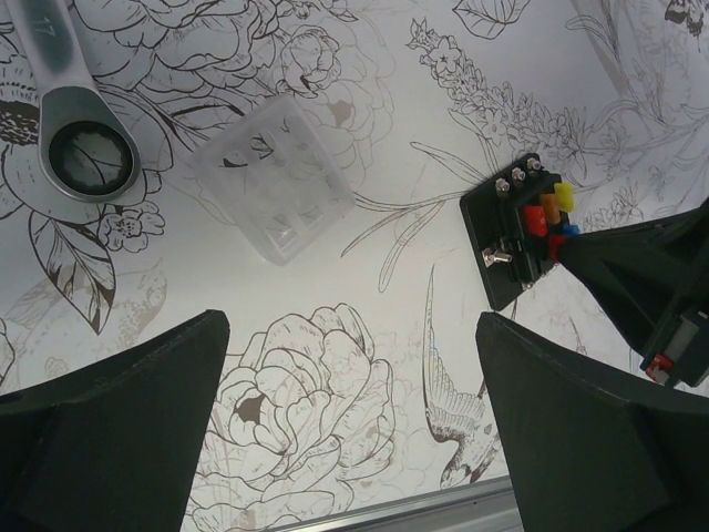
[INFO] the ratchet wrench near column 78, row 133 lateral offset from jaws: left 9.6 centimetres
[INFO] forward reach from the jaw tips to the ratchet wrench near column 78, row 133: 5.7 centimetres
